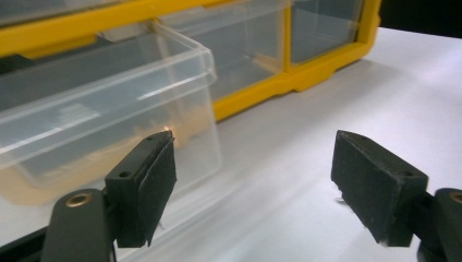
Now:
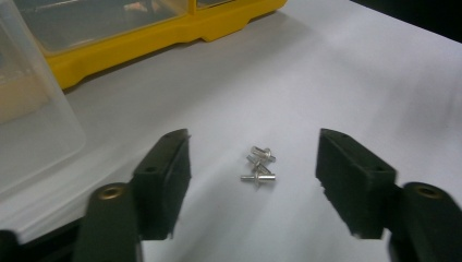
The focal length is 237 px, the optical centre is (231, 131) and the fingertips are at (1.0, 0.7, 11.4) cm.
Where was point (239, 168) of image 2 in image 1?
[334, 193]
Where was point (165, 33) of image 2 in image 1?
[265, 88]
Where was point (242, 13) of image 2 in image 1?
[328, 66]
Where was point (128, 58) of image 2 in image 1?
[238, 109]
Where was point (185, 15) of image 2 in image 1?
[281, 74]
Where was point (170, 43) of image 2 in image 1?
[269, 95]
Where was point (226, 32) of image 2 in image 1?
[314, 82]
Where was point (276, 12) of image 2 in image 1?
[360, 60]
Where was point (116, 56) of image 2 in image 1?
[230, 108]
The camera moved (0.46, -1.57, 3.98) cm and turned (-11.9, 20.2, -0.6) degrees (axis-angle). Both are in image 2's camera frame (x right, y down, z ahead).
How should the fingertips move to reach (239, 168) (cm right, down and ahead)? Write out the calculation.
Match in image 1: (334, 193)
Lens distortion: small
Corrected for the turn = (334, 193) rotated by (11.9, -20.2, 0.6) degrees = (242, 140)
Disparity in y = 140 - 168 = -28 px
Pixels from centre = 140 - 131 = 9 px
Depth = (focal length · move down - pixels from centre · move ahead) / disparity = (237 · (-1.57) - 9 · 3.98) / (-28) = (-372.09 - 35.82) / (-28) = -407.91 / (-28) = 14.6 cm
Right of the camera = (x - centre x) · depth / focal length = (239 - 231) · 14.6 / 237 = 0.5 cm
Down from the camera = (y - centre y) · depth / focal length = (168 - 131) · 14.6 / 237 = 2.3 cm
From the fingertips = (right, down, depth) - fingertips = (0.5, 2.3, 14.6) - (1.0, 0.7, 11.4) = (-0.5, 1.6, 3.2) cm
Between the fingers? no
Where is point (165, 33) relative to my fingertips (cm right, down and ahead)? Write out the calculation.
Match in image 1: (265, 88)
Lens distortion: small, but the shift is too small to rely on once the turn is undone
Depth ≈ 18.6 cm
Right of the camera = (x - centre x) · depth / focal length = (165 - 231) · 18.6 / 237 = -5.2 cm
Down from the camera = (y - centre y) · depth / focal length = (33 - 131) · 18.6 / 237 = -7.7 cm
From the fingertips = (right, down, depth) - fingertips = (-5.2, -7.7, 18.6) - (1.0, 0.7, 11.4) = (-6.2, -8.4, 7.2) cm
Between the fingers? no
